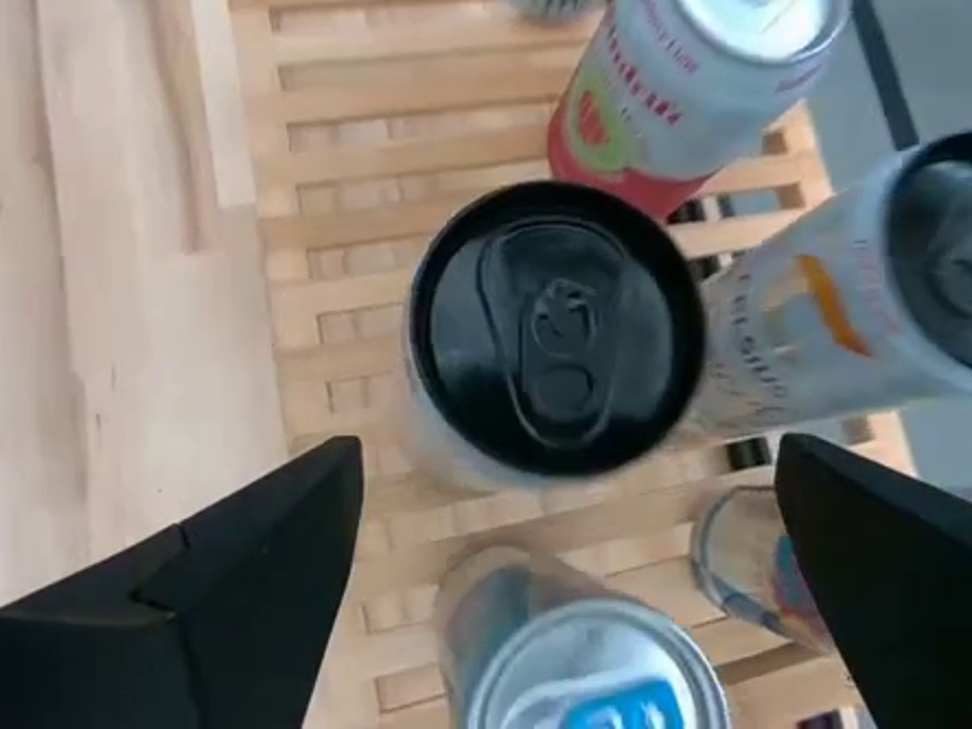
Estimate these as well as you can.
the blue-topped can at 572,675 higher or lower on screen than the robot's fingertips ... lower
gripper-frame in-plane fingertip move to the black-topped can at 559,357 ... 0.2 cm to the left and 0.9 cm up
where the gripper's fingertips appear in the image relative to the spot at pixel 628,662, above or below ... above
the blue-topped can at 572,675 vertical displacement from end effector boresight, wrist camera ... 5.2 cm down
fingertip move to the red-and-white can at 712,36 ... 4.3 cm to the right, 6.6 cm up and 10.8 cm forward
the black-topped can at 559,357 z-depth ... 12.3 cm
